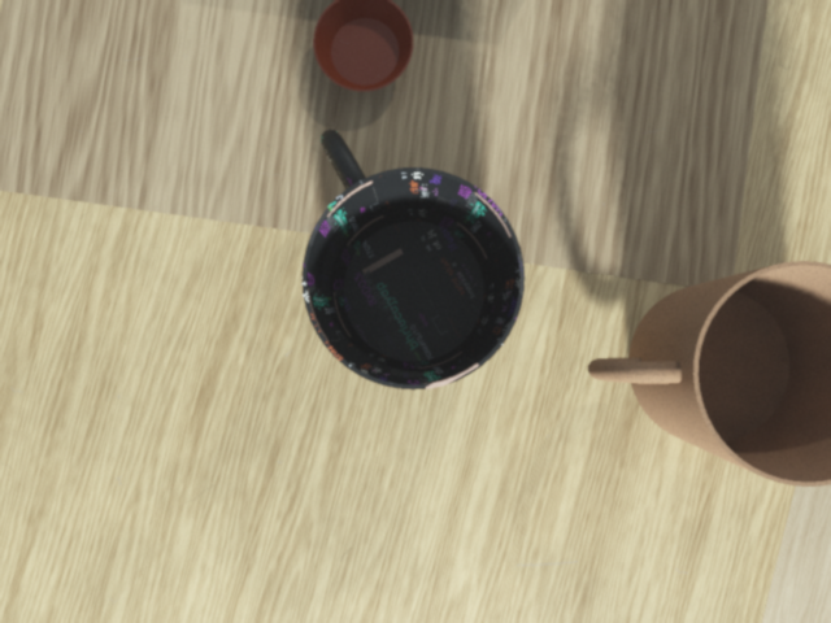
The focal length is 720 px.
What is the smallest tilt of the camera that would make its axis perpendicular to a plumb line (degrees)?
88

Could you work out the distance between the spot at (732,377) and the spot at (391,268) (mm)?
201

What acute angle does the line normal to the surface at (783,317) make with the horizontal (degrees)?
2

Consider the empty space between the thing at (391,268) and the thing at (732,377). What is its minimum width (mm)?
48

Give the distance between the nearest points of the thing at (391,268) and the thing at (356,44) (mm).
41

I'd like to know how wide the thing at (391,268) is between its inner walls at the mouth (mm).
94

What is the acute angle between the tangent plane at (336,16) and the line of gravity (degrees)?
28

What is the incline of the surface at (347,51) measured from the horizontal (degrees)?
0

